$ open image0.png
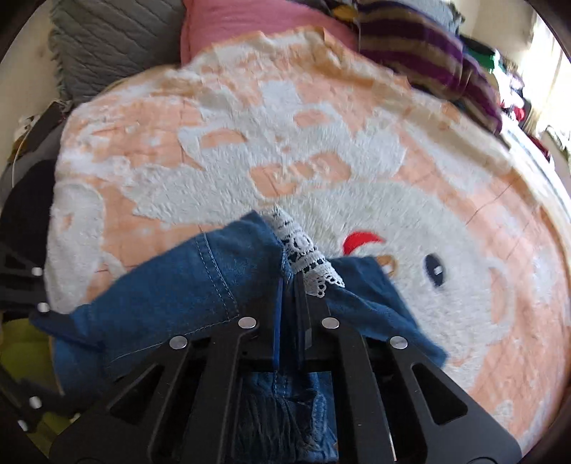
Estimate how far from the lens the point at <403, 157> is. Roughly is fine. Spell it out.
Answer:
ten inches
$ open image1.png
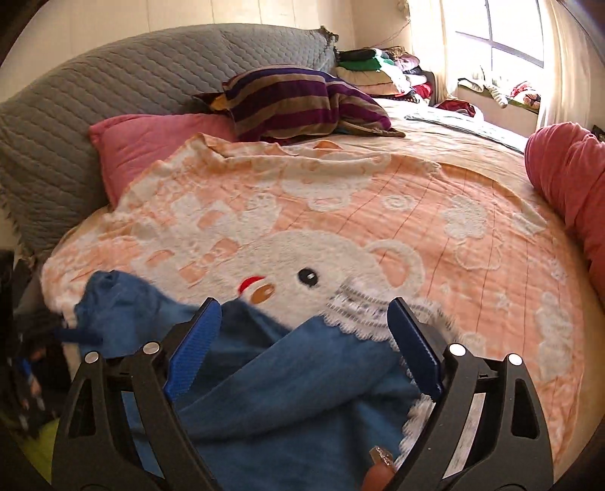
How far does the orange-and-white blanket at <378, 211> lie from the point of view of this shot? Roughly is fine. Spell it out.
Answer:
fifteen inches
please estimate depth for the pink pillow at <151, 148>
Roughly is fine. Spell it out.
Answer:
twenty-one inches
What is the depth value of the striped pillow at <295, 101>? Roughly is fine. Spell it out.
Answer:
twenty-four inches
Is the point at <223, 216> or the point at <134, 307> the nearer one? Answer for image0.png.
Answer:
the point at <134, 307>
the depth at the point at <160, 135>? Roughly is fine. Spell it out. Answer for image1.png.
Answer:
twenty-two inches
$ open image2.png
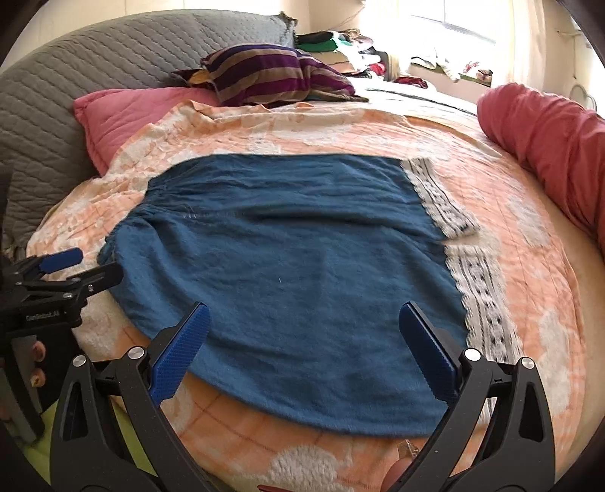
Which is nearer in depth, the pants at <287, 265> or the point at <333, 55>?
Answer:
the pants at <287, 265>
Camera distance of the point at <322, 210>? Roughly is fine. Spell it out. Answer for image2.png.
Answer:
eleven inches
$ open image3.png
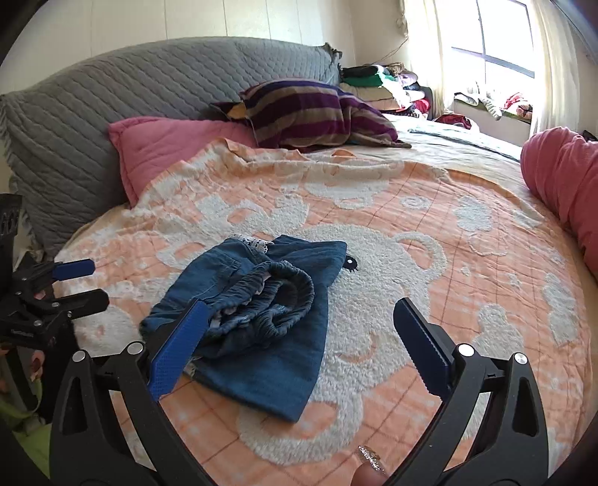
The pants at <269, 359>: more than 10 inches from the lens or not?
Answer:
no
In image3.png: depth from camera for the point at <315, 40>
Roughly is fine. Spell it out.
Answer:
fifty-seven inches
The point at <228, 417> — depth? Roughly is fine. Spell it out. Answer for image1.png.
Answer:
six inches
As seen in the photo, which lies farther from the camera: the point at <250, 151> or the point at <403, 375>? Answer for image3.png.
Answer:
the point at <250, 151>
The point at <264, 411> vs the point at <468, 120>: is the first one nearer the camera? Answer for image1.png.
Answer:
yes
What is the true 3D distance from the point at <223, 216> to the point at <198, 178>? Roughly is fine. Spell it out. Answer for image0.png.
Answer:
two inches
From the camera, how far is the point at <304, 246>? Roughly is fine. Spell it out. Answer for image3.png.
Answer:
twelve inches
